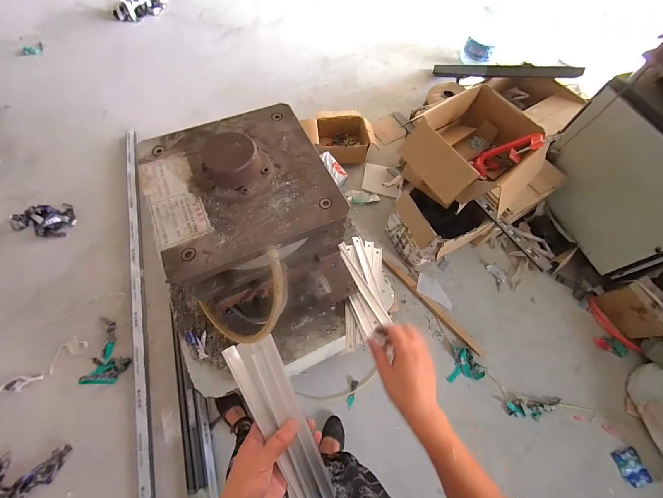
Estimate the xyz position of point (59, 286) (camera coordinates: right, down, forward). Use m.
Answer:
(-1.455, 0.201, 1.532)

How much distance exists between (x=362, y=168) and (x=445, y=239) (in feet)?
2.76

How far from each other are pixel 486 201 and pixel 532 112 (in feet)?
2.44

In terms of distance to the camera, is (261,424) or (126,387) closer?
(261,424)

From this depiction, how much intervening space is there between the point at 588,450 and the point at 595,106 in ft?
4.95

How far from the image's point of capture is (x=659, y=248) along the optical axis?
46.68 inches

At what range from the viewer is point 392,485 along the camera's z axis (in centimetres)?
116.6

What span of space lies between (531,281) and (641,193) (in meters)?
0.61

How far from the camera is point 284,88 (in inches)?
88.13

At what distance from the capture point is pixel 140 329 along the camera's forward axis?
1.35 m

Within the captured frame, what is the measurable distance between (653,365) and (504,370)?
2.121 feet

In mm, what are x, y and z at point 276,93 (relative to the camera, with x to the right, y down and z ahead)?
(-429, -1210, 2220)

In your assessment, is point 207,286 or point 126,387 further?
point 126,387

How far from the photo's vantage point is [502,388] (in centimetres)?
131.6

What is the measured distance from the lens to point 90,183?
1730 mm

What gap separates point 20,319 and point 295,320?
1765 millimetres

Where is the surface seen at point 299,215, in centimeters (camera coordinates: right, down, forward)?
(-4.0, -4.1, 34.8)

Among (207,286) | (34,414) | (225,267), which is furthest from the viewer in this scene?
(34,414)

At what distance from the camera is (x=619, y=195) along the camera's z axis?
1.31m

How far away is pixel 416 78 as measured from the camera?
2314 millimetres

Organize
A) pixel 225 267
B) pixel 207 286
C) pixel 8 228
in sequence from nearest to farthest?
pixel 225 267 < pixel 207 286 < pixel 8 228

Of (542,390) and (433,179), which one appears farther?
(542,390)

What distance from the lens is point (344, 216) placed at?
354 millimetres
